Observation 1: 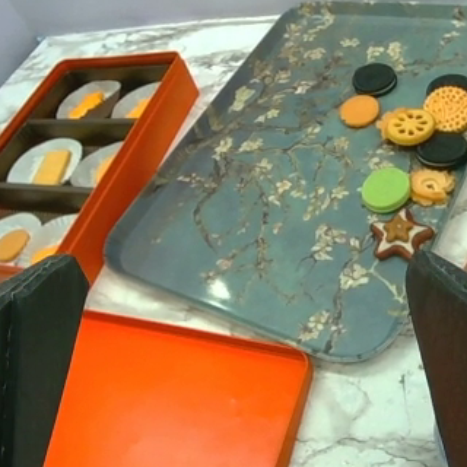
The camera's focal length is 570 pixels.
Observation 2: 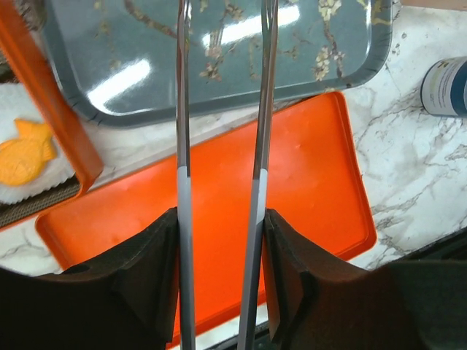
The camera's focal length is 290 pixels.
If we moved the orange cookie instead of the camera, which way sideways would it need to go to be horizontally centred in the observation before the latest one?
left
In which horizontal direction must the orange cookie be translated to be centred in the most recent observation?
right
